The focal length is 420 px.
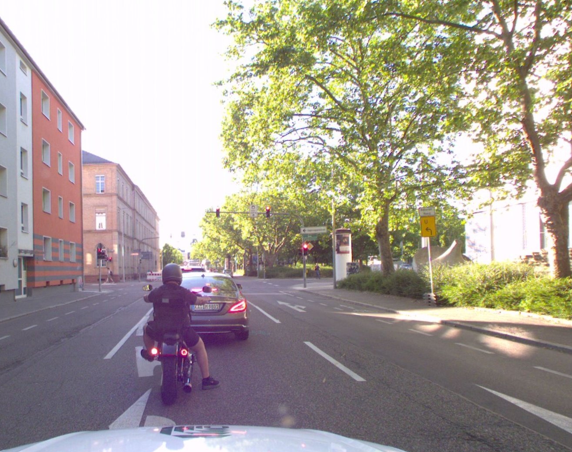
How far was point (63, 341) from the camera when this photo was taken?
8265 millimetres

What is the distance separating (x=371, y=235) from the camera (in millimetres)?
28215

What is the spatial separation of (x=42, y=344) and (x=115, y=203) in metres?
40.8

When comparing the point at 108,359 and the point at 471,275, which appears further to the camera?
the point at 471,275

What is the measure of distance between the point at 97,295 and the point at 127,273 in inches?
1160

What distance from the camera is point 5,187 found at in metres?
16.9

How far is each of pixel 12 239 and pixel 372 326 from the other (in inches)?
632

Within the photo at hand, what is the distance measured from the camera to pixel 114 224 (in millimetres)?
45470

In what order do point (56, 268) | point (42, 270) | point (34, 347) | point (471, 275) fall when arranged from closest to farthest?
point (34, 347)
point (471, 275)
point (42, 270)
point (56, 268)

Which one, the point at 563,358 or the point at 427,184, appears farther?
the point at 427,184

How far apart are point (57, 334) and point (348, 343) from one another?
6.69 m

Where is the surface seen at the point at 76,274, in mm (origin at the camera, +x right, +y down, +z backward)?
(-14764, 3296, -27091)

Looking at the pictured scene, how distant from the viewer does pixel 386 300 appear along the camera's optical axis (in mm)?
18603

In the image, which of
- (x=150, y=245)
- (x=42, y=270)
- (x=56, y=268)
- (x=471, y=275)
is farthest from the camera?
(x=150, y=245)

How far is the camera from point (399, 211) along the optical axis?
2382cm

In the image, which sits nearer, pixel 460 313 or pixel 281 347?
pixel 281 347

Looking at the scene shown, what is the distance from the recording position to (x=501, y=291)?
45.3 ft

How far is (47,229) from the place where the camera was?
21761 millimetres

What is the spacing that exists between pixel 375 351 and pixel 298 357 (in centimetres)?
160

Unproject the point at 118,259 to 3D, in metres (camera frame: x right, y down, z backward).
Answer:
(-19.39, 3.75, -45.55)

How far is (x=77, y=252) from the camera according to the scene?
90.3 feet

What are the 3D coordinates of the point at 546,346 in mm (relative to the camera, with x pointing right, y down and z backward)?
(4806, 2342, -9300)

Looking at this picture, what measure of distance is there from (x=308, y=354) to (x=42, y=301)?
52.4ft
